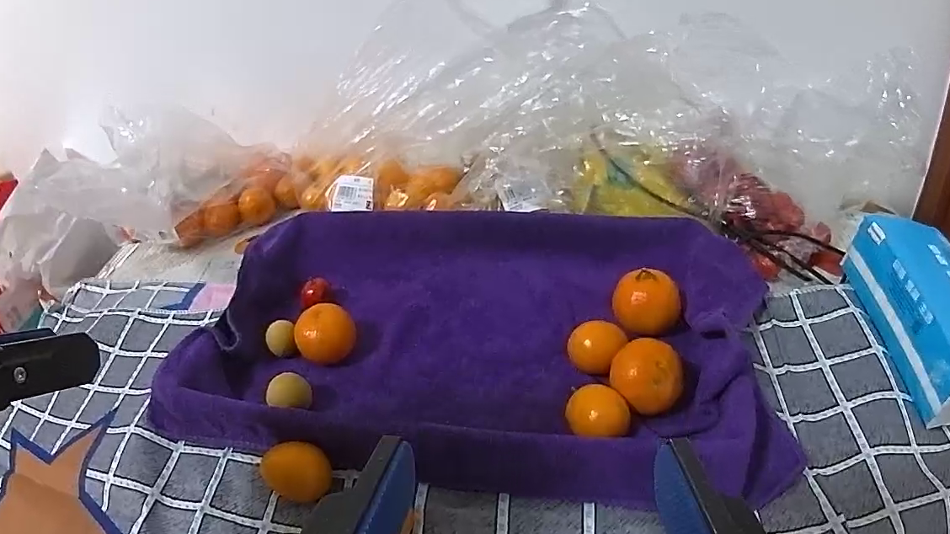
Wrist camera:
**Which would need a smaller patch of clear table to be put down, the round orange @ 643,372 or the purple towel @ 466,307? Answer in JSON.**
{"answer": "the round orange"}

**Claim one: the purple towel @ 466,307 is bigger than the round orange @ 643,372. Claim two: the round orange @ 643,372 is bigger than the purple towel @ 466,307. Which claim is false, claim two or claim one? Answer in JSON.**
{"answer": "claim two"}

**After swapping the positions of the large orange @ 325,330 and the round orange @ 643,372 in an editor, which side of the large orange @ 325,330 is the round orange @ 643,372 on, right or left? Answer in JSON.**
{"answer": "left"}

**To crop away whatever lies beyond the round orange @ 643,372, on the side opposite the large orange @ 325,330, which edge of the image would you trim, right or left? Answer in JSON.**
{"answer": "right"}

